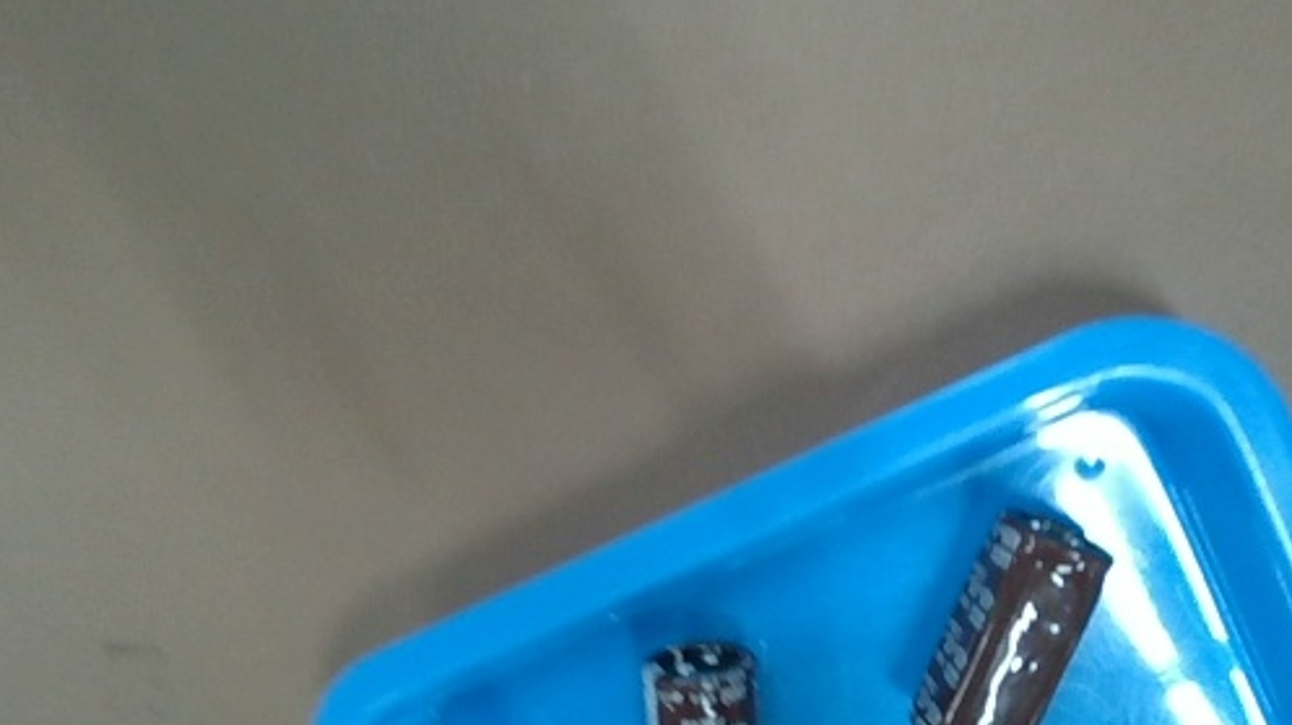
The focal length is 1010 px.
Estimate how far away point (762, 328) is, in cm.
26.4
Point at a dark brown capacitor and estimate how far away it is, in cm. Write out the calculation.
Position in the image: (1038, 578)
Endpoints: (951, 614), (1064, 668)
Apparent span = sqrt((1064 - 951)^2 + (668 - 614)^2) = 125 px
Real span: about 2.9 cm
Depth = focal length * real span / apparent span = 1010 * 2.9 / 125 = 23.4 cm
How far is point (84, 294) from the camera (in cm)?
28.9
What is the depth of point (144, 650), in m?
0.307
